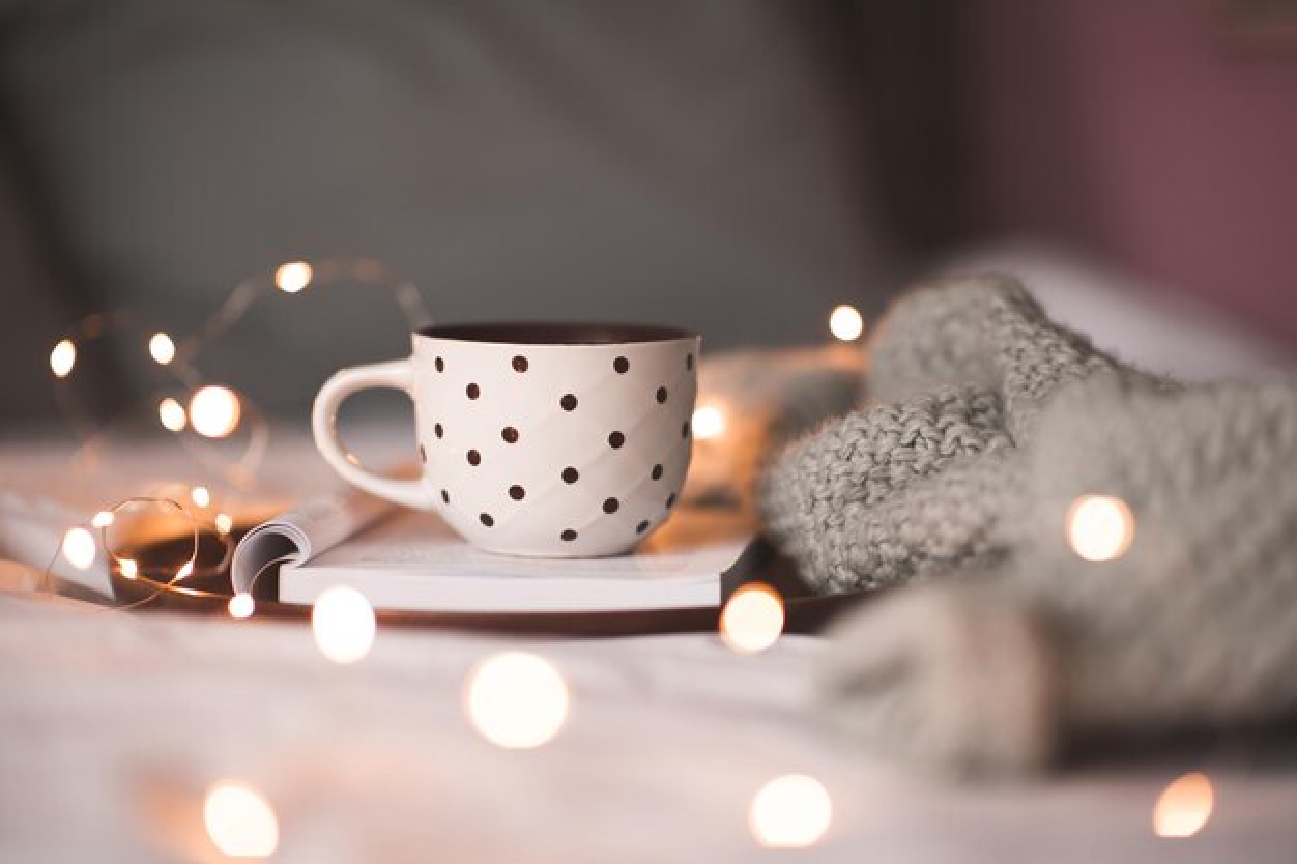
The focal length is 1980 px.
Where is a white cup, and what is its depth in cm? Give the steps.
Location: (535, 432)
Endpoints: (311, 423), (688, 436)
Apparent size = √((688 − 311)² + (436 − 423)²) = 377 px
True size ≈ 12.7 cm
Distance from the camera = focal length × true size / apparent size = 1980 × 12.7 / 377 = 66.7 cm
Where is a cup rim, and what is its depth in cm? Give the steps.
Location: (554, 332)
Endpoints: (415, 332), (697, 334)
Apparent size = √((697 − 415)² + (334 − 332)²) = 282 px
True size ≈ 10.4 cm
Distance from the camera = focal length × true size / apparent size = 1980 × 10.4 / 282 = 73.0 cm
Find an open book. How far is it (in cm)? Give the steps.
Location: (469, 572)
Endpoints: (237, 552), (717, 581)
Apparent size = √((717 − 237)² + (581 − 552)²) = 481 px
True size ≈ 15.8 cm
Distance from the camera = focal length × true size / apparent size = 1980 × 15.8 / 481 = 65.0 cm
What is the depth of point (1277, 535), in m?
0.53
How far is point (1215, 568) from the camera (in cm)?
52.9
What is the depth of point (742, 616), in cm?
62.9
